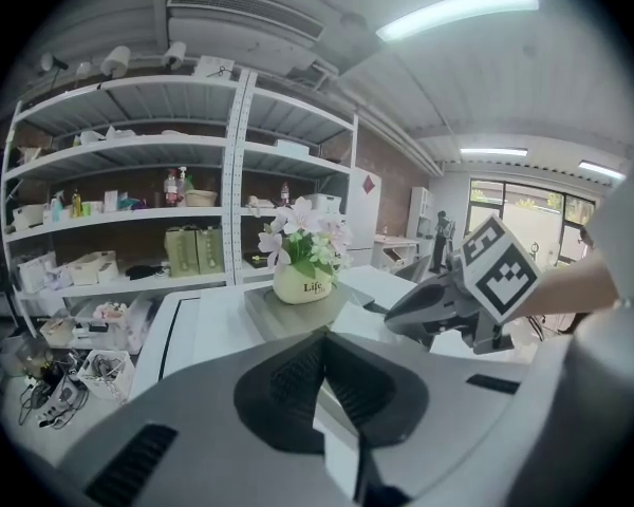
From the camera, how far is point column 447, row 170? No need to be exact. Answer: Approx. 335 cm
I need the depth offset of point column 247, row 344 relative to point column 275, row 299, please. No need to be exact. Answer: Approx. -7 cm
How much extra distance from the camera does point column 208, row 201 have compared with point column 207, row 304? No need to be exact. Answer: Approx. 51 cm
